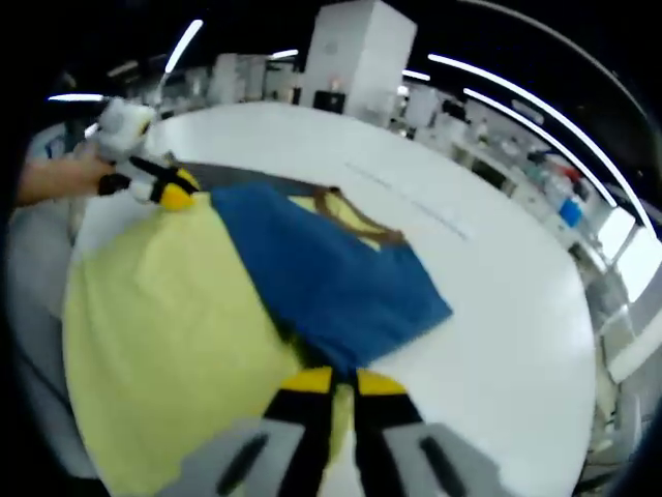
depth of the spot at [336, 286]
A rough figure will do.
From where the picture was taken, the spot at [336, 286] is about 19 cm away.
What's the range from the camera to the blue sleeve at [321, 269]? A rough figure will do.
The estimated depth of the blue sleeve at [321, 269] from the camera is 21 cm.
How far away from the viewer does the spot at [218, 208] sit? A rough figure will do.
Along the camera's viewing axis, the spot at [218, 208] is 24 cm out.
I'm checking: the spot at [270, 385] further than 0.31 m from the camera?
No.
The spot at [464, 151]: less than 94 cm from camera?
No.
